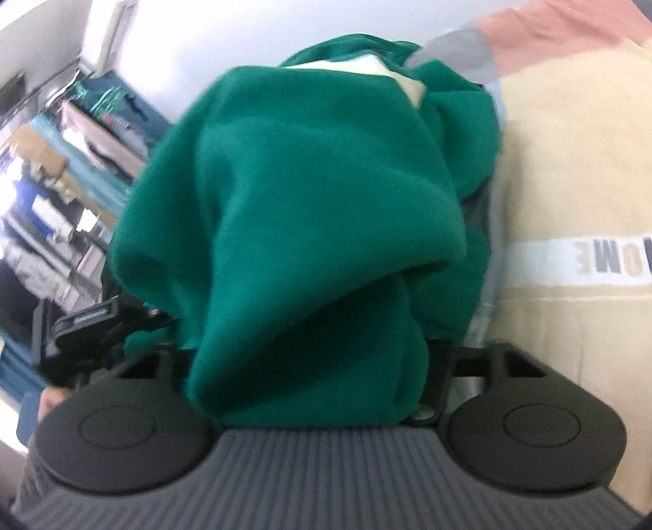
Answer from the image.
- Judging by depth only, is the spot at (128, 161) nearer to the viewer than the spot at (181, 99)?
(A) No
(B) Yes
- B
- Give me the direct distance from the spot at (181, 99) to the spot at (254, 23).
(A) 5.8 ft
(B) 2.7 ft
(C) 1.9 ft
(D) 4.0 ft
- B
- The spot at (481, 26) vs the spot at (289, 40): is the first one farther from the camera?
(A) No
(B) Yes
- A
